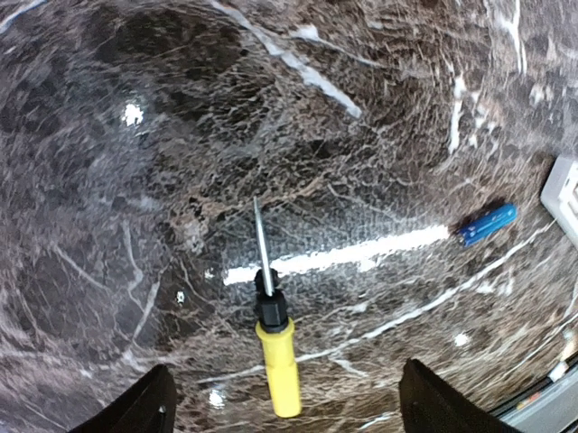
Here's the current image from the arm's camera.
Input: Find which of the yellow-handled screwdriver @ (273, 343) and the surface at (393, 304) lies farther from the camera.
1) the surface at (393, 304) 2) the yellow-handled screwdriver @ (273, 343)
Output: 1) the surface at (393, 304)
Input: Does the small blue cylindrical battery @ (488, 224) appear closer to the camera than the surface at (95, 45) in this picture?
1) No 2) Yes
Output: 1) No
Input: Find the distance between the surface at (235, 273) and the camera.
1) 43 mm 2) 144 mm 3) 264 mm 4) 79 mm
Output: 2) 144 mm
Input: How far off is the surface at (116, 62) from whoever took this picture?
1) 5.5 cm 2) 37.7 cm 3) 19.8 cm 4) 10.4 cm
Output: 4) 10.4 cm
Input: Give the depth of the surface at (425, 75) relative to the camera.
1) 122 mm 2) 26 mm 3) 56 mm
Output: 1) 122 mm
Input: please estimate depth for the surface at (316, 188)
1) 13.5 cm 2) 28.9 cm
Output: 1) 13.5 cm
